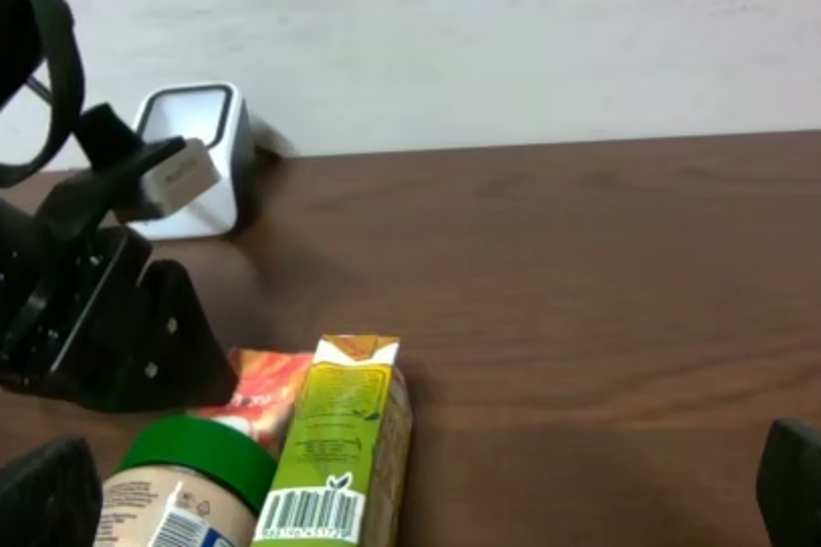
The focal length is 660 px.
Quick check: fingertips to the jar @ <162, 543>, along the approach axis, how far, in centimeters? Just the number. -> 7.6
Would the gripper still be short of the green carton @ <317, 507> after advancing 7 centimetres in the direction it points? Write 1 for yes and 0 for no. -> 1
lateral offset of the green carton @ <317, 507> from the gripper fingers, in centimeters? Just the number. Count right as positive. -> -3.4
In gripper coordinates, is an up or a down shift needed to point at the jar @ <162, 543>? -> down
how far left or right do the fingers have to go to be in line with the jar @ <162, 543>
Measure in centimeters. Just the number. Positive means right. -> -8.1
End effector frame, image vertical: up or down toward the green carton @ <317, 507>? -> down
